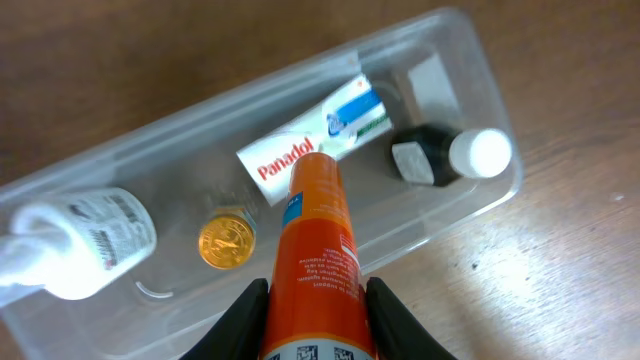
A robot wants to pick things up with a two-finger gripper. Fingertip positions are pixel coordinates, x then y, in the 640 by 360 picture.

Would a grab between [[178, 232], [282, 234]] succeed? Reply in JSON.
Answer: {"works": true}

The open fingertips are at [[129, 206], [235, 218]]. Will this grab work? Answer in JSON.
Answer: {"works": false, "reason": "finger_hits_object"}

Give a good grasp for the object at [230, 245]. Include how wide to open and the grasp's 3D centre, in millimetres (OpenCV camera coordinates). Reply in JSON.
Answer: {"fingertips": [[198, 213], [263, 253]], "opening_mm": 61, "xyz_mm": [-72, 43, 263]}

